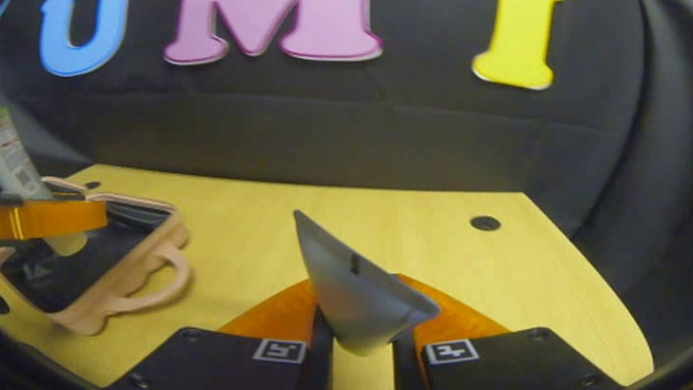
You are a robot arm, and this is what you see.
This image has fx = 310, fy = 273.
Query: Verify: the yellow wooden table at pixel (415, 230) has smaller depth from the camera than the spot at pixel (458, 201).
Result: Yes.
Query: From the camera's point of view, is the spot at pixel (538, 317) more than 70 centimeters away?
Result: No.
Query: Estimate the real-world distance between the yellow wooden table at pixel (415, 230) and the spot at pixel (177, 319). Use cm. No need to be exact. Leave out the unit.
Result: 39
